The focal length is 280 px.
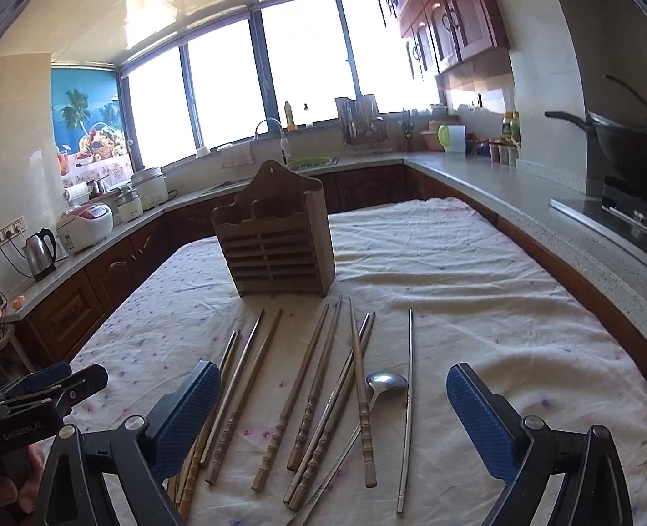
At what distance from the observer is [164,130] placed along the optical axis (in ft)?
6.477

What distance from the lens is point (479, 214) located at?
0.562m

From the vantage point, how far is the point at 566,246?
0.277 metres

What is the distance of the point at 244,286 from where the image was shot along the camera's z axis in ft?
1.338

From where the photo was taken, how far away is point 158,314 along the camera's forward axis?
1.341 ft

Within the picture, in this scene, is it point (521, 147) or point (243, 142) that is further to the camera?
point (243, 142)

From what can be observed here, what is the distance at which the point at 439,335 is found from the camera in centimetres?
26.1

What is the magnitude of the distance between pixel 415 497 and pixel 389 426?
0.064 meters

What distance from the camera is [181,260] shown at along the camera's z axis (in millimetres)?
642

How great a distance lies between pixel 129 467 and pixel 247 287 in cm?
37.3

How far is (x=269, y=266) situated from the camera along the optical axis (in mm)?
377

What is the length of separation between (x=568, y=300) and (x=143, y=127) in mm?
2889

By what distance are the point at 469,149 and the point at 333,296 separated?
55.50 inches

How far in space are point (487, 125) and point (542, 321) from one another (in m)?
1.495

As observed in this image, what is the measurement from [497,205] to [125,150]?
8.888ft

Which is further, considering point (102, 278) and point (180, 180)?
point (180, 180)

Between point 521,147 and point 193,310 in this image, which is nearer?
point 193,310

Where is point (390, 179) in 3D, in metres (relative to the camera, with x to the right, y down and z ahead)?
(0.341, -0.434, 1.383)

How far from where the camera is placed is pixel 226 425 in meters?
0.202

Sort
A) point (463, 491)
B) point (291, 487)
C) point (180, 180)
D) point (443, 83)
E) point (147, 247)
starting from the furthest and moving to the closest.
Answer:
point (180, 180) > point (443, 83) > point (147, 247) > point (291, 487) > point (463, 491)

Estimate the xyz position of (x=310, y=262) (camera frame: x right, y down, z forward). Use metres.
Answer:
(-0.016, -0.001, 0.355)

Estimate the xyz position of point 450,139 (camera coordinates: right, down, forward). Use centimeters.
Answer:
(58.8, -59.4, 113.6)

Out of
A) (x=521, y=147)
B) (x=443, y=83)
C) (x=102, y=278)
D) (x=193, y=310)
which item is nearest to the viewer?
(x=193, y=310)
